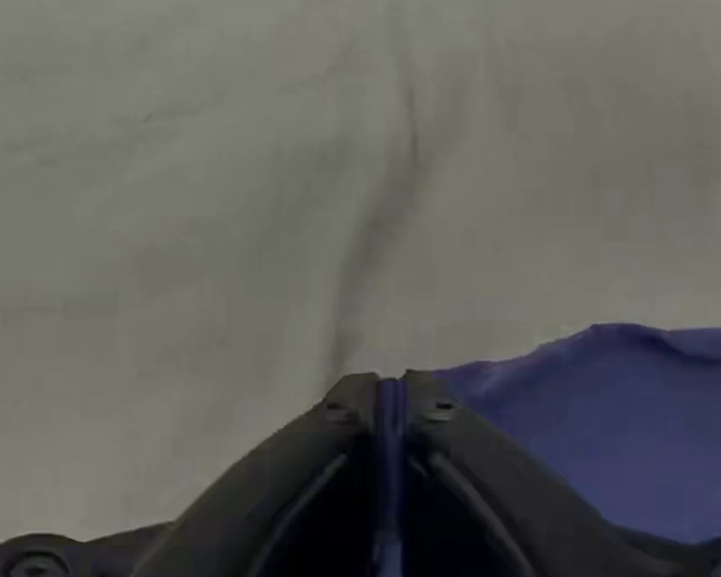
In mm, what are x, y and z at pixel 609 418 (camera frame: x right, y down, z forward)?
(75, 44, 139)

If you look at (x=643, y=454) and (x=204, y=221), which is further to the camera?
(x=204, y=221)

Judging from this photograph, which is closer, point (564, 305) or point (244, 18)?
point (564, 305)

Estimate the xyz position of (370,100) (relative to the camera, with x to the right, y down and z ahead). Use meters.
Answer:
(0.005, -0.104, 0.259)

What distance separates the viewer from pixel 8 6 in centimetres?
32.6

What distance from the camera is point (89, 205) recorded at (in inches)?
9.38

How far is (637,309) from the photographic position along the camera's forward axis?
8.08 inches

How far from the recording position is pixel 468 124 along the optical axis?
25.1cm

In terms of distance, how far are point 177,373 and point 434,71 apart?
216 millimetres

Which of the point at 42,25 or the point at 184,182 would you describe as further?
the point at 42,25

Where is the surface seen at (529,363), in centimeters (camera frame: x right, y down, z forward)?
(5.2, 2.5, 14.8)

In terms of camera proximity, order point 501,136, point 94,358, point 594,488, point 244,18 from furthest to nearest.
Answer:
point 244,18 → point 501,136 → point 94,358 → point 594,488

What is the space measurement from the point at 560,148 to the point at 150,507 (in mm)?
262

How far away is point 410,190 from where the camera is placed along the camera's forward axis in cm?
23.6

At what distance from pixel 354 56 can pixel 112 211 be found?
170 mm

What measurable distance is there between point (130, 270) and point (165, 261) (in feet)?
0.060

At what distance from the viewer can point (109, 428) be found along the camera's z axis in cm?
19.5

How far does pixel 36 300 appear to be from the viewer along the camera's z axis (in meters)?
0.218

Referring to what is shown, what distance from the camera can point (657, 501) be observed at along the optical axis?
128 millimetres

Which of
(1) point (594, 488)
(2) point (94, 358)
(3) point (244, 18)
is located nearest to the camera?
(1) point (594, 488)

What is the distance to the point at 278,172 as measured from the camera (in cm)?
24.2

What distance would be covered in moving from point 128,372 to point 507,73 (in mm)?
262

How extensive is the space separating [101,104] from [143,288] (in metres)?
0.137
